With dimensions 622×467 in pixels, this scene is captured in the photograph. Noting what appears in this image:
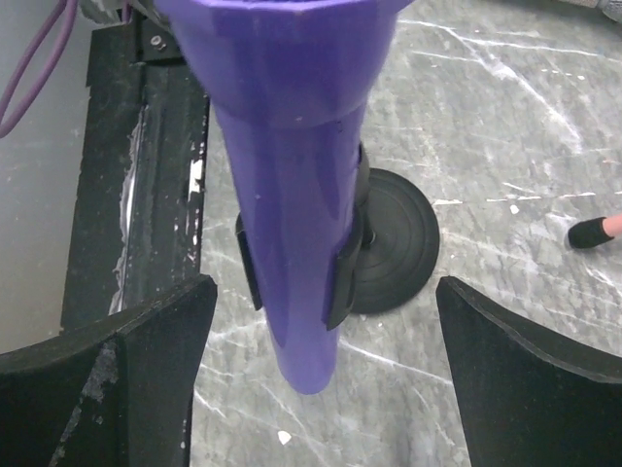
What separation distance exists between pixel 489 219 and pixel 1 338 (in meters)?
0.42

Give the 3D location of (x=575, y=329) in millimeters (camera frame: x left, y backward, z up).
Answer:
(-190, -288, -69)

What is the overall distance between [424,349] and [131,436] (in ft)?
0.81

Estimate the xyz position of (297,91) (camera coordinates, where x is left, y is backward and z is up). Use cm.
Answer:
(0.2, -7.6, 2.6)

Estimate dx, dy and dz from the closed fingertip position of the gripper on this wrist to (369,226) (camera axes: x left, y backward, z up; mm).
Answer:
(-40, -167, 24)

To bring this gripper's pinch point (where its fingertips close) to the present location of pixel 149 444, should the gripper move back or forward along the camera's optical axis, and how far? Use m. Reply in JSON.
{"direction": "back", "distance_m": 0.047}

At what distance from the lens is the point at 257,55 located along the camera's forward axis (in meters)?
0.07

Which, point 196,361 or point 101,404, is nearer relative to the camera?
point 101,404

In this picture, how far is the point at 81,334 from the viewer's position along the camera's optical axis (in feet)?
0.30

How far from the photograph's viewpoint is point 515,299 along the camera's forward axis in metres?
0.30

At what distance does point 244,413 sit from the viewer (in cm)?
32.2

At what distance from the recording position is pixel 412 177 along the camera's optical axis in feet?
1.11

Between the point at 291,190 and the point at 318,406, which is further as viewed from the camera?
the point at 318,406

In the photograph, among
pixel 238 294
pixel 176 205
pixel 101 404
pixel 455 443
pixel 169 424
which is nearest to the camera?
pixel 101 404

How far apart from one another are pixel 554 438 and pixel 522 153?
1.003 feet

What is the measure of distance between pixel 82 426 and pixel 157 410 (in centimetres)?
3.2

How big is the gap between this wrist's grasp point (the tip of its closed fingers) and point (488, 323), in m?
0.07

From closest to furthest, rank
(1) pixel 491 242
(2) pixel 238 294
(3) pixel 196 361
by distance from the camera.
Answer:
(3) pixel 196 361 → (1) pixel 491 242 → (2) pixel 238 294

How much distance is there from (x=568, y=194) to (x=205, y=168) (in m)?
0.30

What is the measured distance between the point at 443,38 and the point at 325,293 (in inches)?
12.32

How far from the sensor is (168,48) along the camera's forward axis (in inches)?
16.03

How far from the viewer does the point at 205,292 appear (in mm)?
142

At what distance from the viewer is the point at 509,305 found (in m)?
0.30

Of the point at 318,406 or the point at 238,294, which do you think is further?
the point at 238,294

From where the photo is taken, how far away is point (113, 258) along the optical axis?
37.1 cm

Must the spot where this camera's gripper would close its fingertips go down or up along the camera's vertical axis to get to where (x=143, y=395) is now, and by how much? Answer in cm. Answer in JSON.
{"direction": "down", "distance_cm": 1.9}

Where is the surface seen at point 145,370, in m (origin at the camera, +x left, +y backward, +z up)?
(0.038, -0.100, -0.032)
